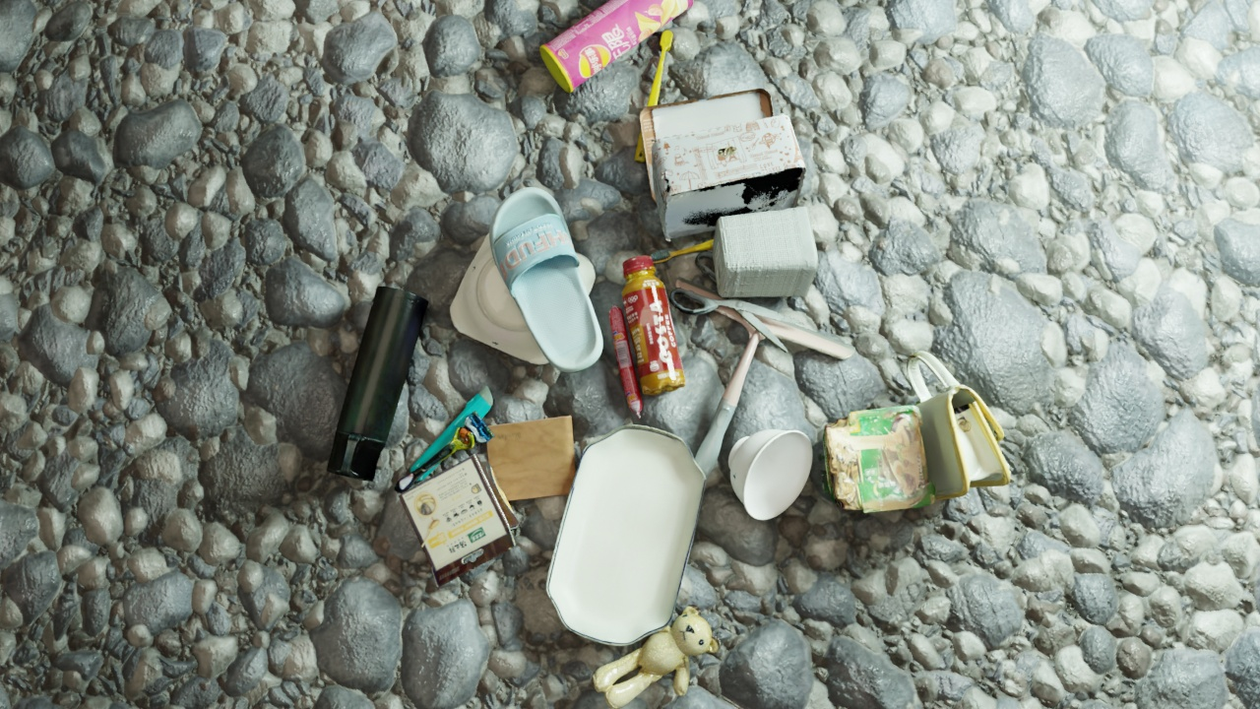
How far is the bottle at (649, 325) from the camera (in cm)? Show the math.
Opposite edges: (637, 255), (665, 392)
Physical size across the line of sight ≈ 17.9 cm
Size in pixels = √((665 − 637)² + (392 − 255)²) = 140 px
Focal length ≈ 900 px
Distance = focal length × physical size ÷ size in pixels = 900 × 17.9 ÷ 140 = 115.1 cm
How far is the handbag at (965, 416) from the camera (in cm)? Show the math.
Opposite edges: (924, 351), (955, 498)
Physical size across the line of sight ≈ 17.7 cm
Size in pixels = √((955 − 924)² + (498 − 351)²) = 150 px
Distance = focal length × physical size ÷ size in pixels = 900 × 17.7 ÷ 150 = 106.2 cm
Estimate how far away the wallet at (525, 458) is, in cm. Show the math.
Opposite edges: (487, 458), (575, 458)
Physical size across the line of sight ≈ 11.3 cm
Size in pixels = 575 − 487 = 88 px
Distance = focal length × physical size ÷ size in pixels = 900 × 11.3 ÷ 88 = 115.6 cm
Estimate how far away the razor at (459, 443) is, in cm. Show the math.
Opposite edges: (395, 487), (490, 429)
Physical size across the line of sight ≈ 14.1 cm
Size in pixels = √((490 − 395)² + (487 − 429)²) = 111 px
Distance = focal length × physical size ÷ size in pixels = 900 × 14.1 ÷ 111 = 114.3 cm
